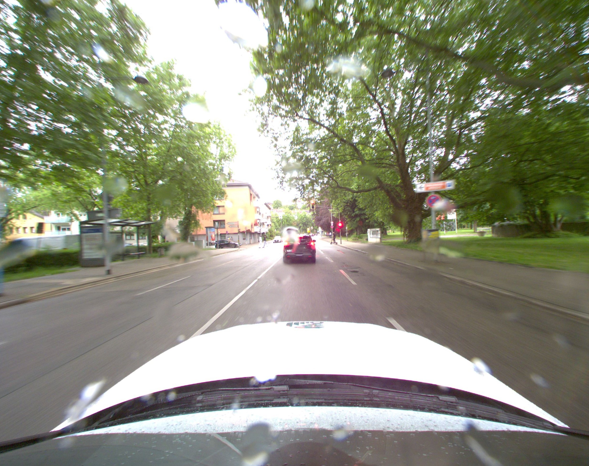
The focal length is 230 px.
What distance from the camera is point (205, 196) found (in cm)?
1829

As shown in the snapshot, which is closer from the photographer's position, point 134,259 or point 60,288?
point 60,288

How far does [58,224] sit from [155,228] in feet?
111

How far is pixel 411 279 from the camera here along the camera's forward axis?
7.54m

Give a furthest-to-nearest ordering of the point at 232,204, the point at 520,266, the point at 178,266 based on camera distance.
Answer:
the point at 232,204, the point at 178,266, the point at 520,266

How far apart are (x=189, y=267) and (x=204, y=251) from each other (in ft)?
36.7

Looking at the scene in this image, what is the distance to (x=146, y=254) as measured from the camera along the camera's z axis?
2029 centimetres

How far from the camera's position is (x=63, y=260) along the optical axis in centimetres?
1441

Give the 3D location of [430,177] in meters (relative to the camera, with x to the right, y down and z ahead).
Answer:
(12.23, -4.92, 20.25)

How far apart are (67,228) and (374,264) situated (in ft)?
199

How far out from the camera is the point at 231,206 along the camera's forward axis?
45768 mm

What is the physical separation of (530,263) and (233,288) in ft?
34.0

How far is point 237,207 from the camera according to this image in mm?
45811

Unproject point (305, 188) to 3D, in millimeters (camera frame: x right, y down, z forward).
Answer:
(1235, -4571, 24107)

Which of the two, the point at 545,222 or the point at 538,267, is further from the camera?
the point at 545,222

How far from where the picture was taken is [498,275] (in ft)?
22.5

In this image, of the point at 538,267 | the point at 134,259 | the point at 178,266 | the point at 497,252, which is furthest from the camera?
the point at 134,259

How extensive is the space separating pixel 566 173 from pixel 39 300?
2667 centimetres

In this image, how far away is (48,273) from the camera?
10.9 metres

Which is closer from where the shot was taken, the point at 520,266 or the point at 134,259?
the point at 520,266

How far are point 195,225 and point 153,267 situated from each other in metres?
16.9

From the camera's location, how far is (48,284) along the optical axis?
8651mm

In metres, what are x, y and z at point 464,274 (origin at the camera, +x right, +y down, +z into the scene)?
(5.57, 1.34, 7.31)
